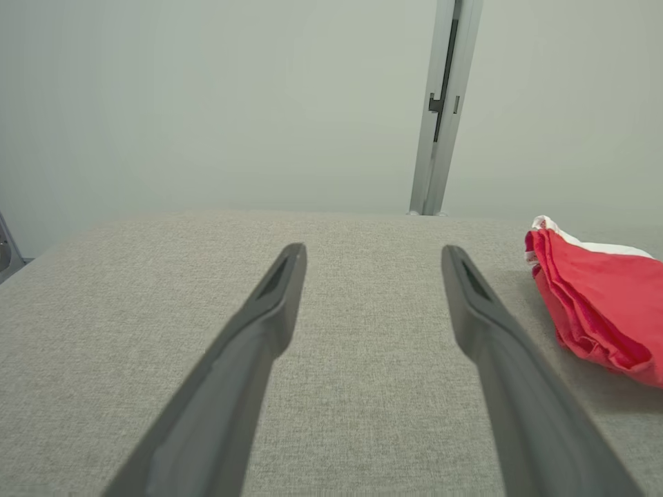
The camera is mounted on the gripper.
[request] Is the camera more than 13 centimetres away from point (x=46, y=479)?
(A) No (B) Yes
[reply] (B)
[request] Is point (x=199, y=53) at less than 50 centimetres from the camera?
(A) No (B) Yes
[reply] (A)
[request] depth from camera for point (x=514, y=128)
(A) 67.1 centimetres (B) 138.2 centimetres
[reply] (A)
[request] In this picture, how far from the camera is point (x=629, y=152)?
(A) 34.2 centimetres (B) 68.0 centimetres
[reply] (B)
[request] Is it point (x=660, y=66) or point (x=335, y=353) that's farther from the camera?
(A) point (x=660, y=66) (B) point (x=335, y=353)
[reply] (A)
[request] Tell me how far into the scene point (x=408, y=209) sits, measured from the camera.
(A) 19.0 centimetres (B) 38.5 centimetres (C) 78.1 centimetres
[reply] (C)
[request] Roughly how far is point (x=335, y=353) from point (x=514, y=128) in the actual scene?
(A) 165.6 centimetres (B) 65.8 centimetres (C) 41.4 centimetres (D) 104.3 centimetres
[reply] (B)
